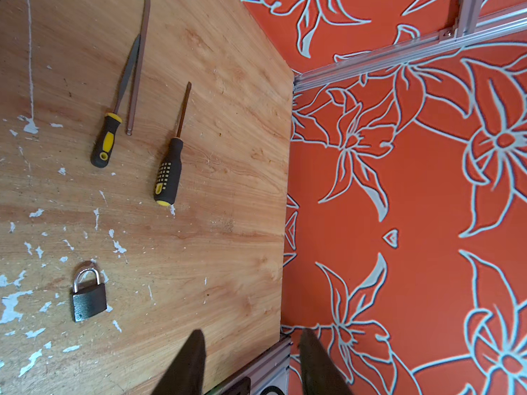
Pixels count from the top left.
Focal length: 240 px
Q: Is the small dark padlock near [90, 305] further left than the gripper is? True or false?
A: True.
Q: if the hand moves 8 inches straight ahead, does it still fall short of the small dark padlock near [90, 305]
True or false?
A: False.
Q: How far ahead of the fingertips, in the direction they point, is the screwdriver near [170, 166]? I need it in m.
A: Approx. 0.256 metres.
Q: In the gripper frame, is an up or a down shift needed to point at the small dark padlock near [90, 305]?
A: It's down.
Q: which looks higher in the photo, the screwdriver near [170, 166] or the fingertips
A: In the photo, the screwdriver near [170, 166] appears higher than the fingertips.
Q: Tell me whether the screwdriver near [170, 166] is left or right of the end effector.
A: Should be left.
